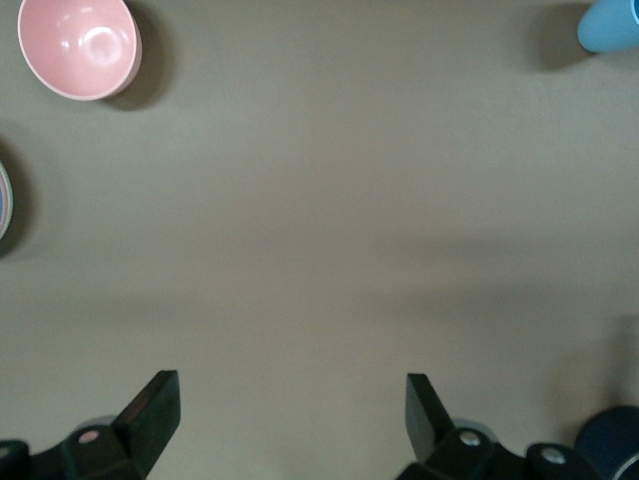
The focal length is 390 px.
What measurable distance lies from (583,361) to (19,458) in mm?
676

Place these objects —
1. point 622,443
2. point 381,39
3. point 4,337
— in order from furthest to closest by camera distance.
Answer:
point 4,337 > point 622,443 > point 381,39

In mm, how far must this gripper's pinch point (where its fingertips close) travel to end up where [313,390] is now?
454

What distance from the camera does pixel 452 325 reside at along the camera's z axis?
562 millimetres

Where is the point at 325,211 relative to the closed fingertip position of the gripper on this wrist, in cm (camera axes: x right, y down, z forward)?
(1.6, -10.1, 36.6)

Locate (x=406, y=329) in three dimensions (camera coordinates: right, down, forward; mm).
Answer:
(124, 128, 564)

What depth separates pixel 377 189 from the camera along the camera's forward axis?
52.3cm

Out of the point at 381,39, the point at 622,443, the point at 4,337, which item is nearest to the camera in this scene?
the point at 381,39

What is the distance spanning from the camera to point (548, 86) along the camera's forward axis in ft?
1.621

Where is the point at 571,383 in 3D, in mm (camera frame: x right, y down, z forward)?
(377, 214, 578)

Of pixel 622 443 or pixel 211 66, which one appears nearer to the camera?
pixel 211 66

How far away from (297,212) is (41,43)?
1.193ft

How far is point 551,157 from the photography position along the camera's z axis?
0.511 m

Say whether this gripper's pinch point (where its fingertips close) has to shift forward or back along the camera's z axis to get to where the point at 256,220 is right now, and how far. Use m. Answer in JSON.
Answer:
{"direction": "forward", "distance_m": 0.369}

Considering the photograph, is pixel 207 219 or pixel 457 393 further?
pixel 457 393

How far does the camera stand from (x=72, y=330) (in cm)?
57.3

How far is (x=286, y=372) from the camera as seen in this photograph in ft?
1.905

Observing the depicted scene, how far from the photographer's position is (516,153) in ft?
1.677

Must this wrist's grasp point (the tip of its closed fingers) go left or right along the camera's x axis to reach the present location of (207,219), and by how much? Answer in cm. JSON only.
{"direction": "left", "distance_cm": 14.8}

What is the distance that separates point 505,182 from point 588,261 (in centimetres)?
16.8

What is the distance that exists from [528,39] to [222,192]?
0.441 metres

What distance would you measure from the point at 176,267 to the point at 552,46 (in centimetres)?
57.9

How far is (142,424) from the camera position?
11.8 cm

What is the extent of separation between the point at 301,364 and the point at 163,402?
46.1cm

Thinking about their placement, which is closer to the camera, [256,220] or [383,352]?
[256,220]

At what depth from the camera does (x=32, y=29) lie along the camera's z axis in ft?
1.459

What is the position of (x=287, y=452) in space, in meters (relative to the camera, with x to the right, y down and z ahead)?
(-0.056, 0.334, 0.609)
